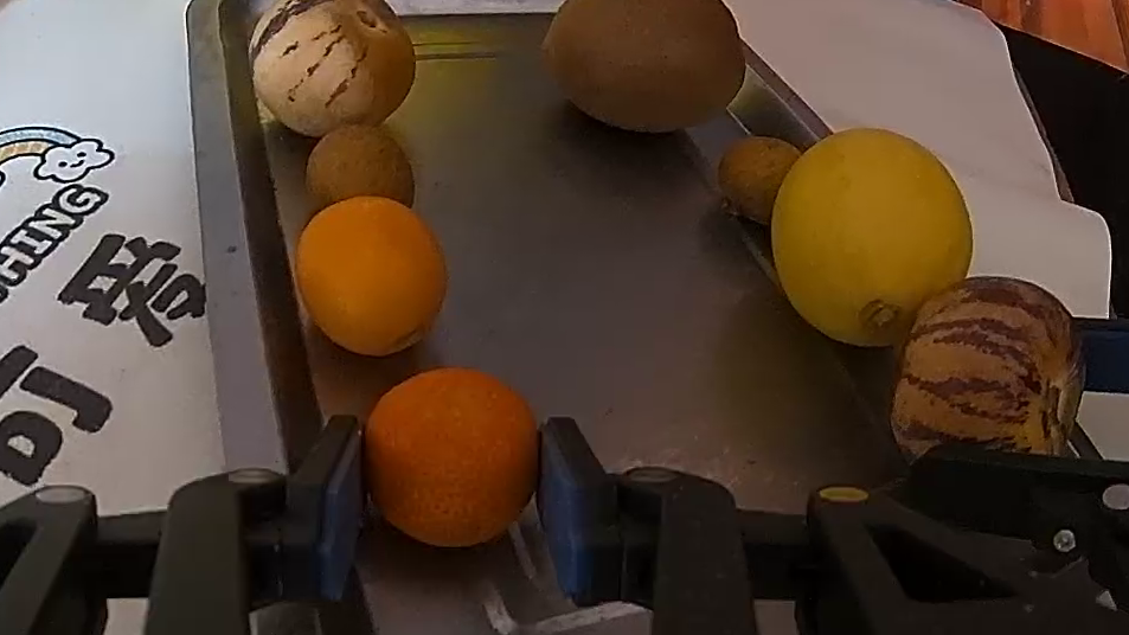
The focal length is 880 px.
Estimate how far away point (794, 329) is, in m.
0.223
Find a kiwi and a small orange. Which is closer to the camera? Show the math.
Kiwi: at (646, 46), depth ≈ 26.6 cm
Small orange: at (453, 455), depth ≈ 14.0 cm
Depths: 14.0 < 26.6
Answer: small orange
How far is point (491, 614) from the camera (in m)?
0.154
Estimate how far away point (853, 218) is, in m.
0.197
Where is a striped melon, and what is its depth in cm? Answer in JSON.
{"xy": [331, 57], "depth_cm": 23.7}
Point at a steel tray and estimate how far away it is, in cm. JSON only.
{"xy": [596, 306], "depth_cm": 22.3}
